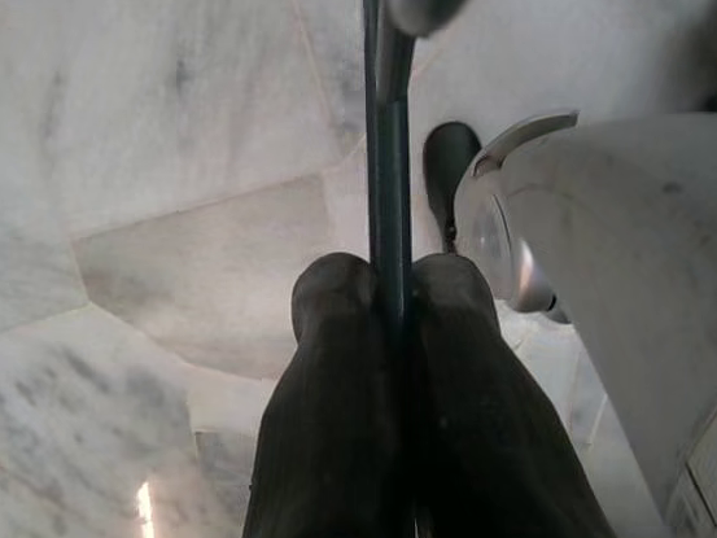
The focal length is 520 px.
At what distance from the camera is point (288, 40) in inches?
22.69

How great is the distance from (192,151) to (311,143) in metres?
0.143

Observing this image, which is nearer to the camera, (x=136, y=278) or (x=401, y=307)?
(x=401, y=307)

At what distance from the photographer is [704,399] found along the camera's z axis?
11.8 cm

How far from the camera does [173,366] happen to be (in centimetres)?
66.6

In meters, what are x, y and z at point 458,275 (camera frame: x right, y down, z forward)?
(0.016, 0.001, 0.087)

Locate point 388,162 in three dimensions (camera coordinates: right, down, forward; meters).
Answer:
(0.005, -0.017, 0.086)

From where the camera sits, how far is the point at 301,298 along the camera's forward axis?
0.283 feet

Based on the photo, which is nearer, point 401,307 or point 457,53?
point 401,307

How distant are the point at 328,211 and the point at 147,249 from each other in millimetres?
231

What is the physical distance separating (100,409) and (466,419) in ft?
2.412

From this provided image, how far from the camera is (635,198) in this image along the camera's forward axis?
15.1 cm

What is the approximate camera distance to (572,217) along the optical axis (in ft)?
0.607

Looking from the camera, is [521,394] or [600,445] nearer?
[521,394]

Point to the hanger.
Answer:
[374, 140]

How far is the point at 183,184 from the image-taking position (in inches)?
24.37

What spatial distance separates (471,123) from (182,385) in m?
0.478

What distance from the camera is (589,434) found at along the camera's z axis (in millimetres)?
642
